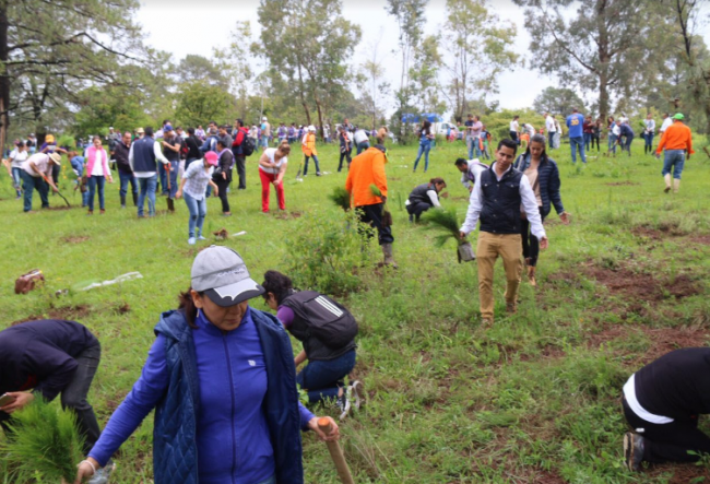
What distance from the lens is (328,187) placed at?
14414 millimetres

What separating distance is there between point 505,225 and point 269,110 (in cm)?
3503

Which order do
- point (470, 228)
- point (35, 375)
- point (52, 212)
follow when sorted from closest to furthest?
point (35, 375), point (470, 228), point (52, 212)

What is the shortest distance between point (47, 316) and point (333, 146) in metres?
22.4

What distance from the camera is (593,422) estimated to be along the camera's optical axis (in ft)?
12.5

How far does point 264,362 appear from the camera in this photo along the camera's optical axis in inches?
90.5

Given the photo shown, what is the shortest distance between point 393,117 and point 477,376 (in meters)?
21.7

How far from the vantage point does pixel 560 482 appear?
11.0ft

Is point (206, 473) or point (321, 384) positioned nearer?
point (206, 473)

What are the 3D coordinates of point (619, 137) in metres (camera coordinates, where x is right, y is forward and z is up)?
(9.78, 19.73, 3.87)

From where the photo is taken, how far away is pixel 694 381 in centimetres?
316

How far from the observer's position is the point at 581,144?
16641 mm

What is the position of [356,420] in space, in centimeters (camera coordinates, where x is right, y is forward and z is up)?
(1, 425, -142)

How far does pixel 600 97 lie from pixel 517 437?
31181 millimetres

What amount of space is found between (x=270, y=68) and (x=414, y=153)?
56.8 feet

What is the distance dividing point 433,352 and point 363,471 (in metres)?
1.71

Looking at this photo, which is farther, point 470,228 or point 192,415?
point 470,228

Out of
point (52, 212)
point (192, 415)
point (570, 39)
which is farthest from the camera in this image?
point (570, 39)

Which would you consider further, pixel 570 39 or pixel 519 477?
pixel 570 39

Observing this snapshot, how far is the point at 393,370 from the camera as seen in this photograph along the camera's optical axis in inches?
190

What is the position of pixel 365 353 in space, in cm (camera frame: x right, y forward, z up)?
(10, 514, -107)

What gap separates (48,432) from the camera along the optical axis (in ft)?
8.06

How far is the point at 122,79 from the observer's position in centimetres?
2008
